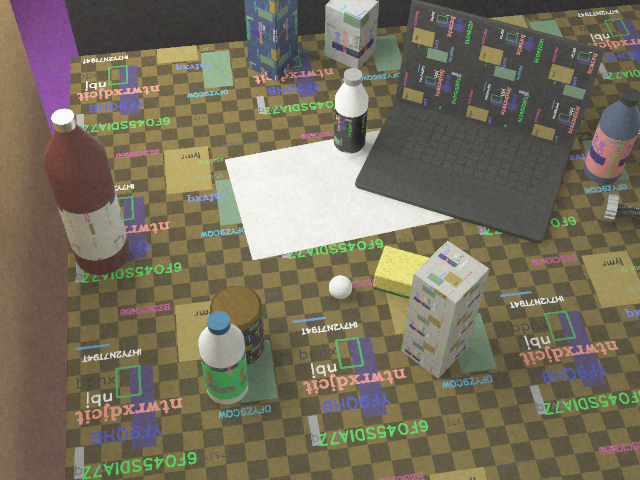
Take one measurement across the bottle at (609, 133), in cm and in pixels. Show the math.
Real size ≈ 6.3 cm
Edge pixels: (597, 128), (633, 142)
Apparent size = √((633 − 597)² + (142 − 128)²) = 39 px
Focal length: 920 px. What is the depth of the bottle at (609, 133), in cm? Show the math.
Depth = focal length × real size / apparent size = 920 × 6.3 / 39 = 148.6 cm
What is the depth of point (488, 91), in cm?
161.7
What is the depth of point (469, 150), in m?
1.625
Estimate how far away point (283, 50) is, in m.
1.705
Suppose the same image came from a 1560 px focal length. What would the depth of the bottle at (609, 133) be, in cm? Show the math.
Depth = focal length × real size / apparent size = 1560 × 6.3 / 39 = 252.0 cm
